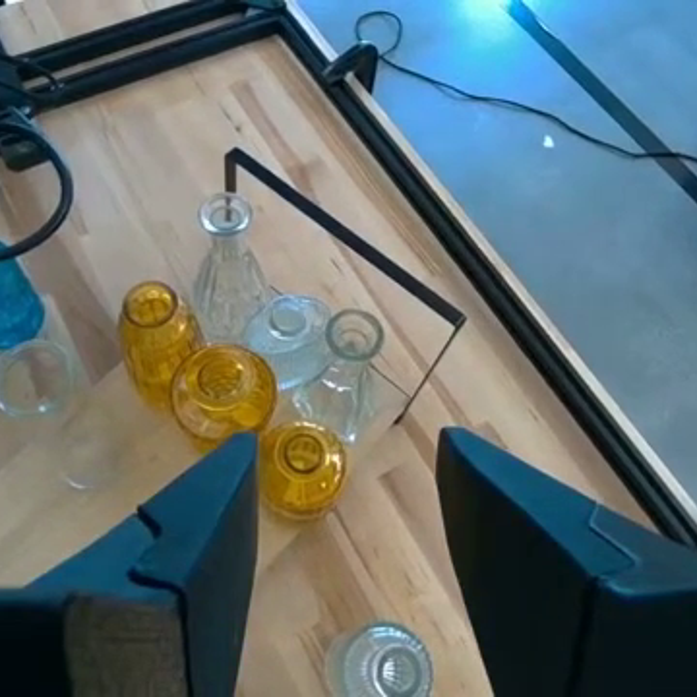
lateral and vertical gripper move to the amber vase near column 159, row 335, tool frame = left 4 inches, then down 3 inches
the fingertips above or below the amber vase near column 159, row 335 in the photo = below
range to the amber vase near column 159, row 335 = 16 inches
